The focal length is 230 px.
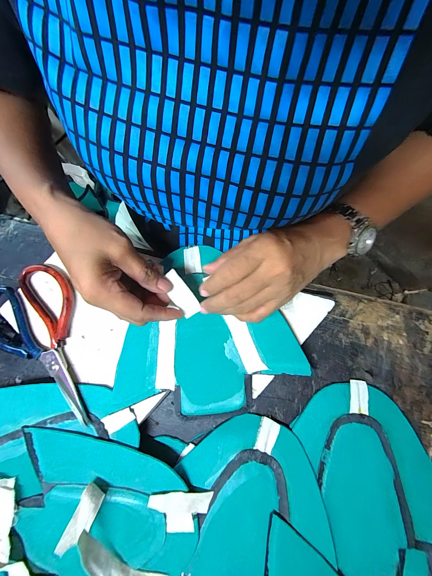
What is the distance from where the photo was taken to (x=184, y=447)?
0.268 meters

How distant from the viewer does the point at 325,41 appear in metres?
0.117

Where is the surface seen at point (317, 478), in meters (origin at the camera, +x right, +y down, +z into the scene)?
(0.111, 0.206, 0.247)

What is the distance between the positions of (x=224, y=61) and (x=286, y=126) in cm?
5.1

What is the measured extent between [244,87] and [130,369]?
27.0 cm

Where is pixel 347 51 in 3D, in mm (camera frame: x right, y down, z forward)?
(69, -124, 119)

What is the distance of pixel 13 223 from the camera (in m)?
0.319

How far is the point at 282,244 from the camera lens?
7.47 inches

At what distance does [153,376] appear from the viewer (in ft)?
0.841

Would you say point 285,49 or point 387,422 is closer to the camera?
point 285,49

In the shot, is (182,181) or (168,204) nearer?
(182,181)

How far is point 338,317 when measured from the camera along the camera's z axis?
0.282 m

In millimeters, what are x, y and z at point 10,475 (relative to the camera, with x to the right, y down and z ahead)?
(-217, 198, 241)

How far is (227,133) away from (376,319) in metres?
0.270

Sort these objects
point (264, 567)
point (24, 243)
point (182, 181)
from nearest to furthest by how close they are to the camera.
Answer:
point (182, 181), point (264, 567), point (24, 243)

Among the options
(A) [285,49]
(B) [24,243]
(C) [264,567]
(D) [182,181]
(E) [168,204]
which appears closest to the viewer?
(A) [285,49]

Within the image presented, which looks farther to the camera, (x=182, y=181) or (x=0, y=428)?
(x=0, y=428)

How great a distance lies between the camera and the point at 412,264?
0.904m

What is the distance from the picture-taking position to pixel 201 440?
26.8 cm

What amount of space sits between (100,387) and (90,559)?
5.85 inches

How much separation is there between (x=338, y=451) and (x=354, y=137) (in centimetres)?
29.9

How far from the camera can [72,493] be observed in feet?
0.776

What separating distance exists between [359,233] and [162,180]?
18.5 centimetres
